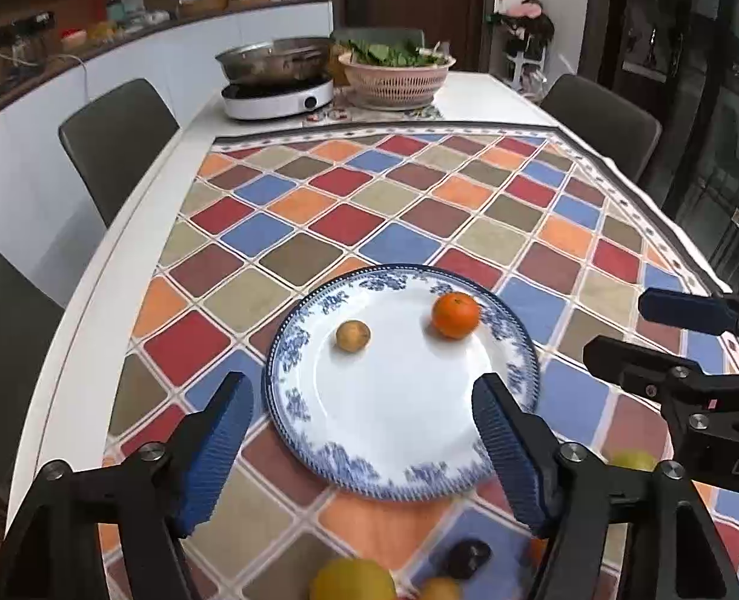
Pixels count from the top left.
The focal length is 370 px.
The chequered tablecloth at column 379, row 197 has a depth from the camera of 19 inches.
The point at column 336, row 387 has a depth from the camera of 11 inches.
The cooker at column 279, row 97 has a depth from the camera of 25 inches.
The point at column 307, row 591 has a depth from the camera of 7 inches.
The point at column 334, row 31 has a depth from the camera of 45 inches.
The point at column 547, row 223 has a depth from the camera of 17 inches.
